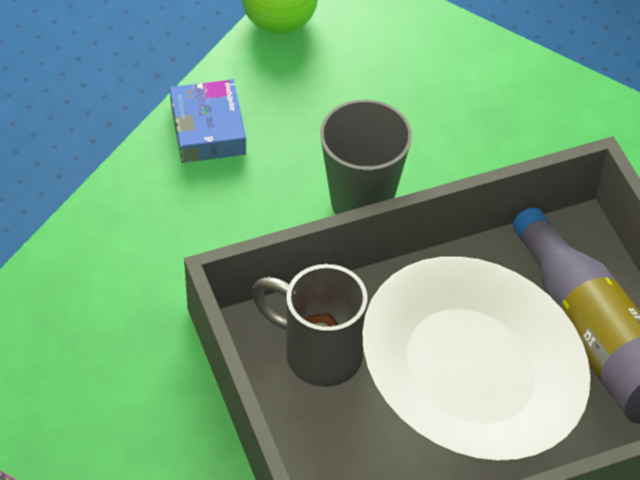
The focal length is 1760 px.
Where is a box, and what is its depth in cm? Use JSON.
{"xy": [208, 121], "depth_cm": 162.9}
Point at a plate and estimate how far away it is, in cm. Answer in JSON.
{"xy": [476, 358], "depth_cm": 143.6}
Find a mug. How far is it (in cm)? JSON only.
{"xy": [309, 342], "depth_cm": 143.5}
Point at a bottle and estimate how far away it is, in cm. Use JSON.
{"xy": [589, 308], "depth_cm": 145.6}
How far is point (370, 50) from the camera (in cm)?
172.2
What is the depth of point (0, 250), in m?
2.360
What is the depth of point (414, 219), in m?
1.531
